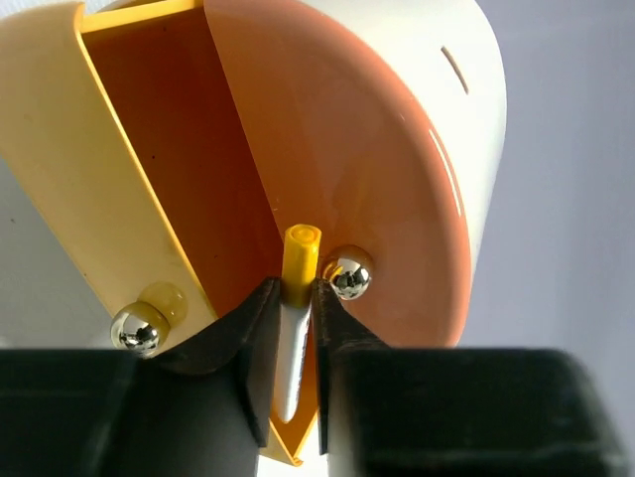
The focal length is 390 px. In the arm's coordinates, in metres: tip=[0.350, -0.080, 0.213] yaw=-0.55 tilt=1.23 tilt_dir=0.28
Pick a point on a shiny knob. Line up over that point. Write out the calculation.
Shiny knob: at (347, 270)
Spot straight below the gripper: (24, 252)
Error right in the picture: about 0.018 m
Error up in the picture: about 0.004 m
Picture right, in the arm's axes = (cos(yaw), sin(yaw)) = (cos(-0.55), sin(-0.55)) = (0.853, -0.523)
Picture up, in the arm's axes = (-sin(yaw), cos(yaw)) = (0.523, 0.853)
Move = error right * picture right + error up * picture up = 0.018 * (0.853, -0.523) + 0.004 * (0.523, 0.853) = (0.017, -0.006) m
Target = tip + move = (0.350, -0.080) + (0.017, -0.006) = (0.367, -0.086) m
Distance to move = sqrt(0.017^2 + (-0.006)^2) = 0.018 m
Already lined up (within 0.02 m)? 0.018 < 0.02, so yes
